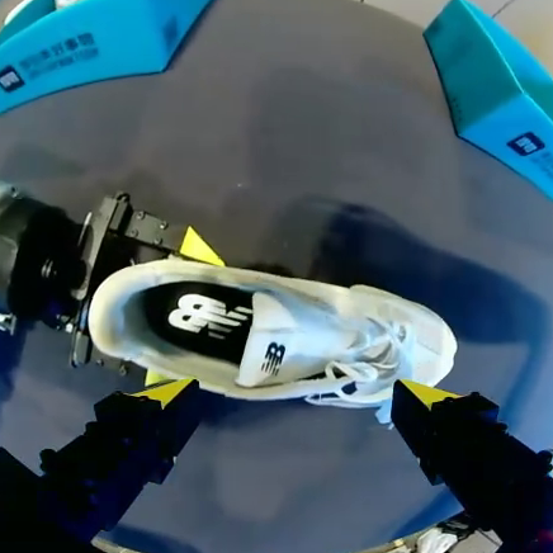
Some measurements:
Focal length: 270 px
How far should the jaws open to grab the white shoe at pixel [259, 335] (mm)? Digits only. 67
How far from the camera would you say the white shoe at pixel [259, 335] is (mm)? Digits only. 130
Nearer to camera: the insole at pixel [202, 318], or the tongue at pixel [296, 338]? tongue
